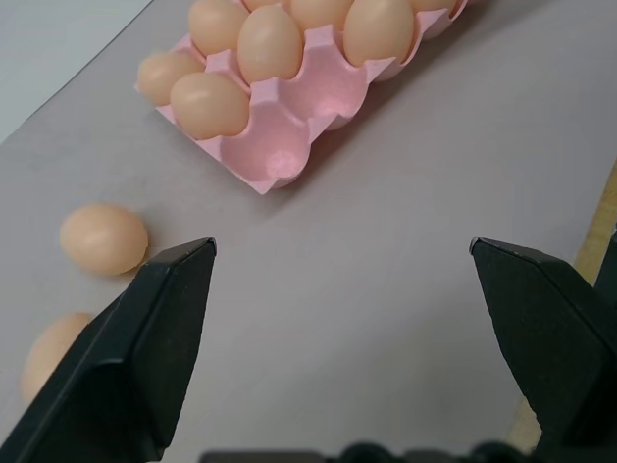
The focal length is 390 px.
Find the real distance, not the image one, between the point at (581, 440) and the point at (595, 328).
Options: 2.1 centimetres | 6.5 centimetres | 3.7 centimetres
2.1 centimetres
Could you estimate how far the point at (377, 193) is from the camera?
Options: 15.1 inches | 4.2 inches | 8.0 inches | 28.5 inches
8.0 inches
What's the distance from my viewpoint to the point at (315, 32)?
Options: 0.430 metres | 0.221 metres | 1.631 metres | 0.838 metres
0.221 metres
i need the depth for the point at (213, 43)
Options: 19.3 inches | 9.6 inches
9.6 inches
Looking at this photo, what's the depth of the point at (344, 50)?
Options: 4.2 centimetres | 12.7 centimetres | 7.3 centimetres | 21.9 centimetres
21.9 centimetres
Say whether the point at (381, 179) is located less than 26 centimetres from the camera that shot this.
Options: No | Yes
Yes
